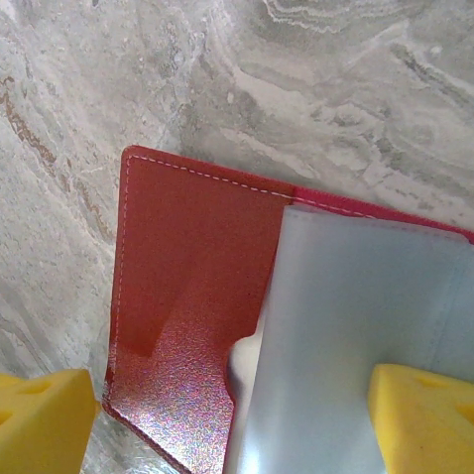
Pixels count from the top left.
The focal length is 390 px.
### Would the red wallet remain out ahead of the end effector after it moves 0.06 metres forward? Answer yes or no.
no

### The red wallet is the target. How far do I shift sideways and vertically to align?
0.009 metres left, then 0.029 metres up

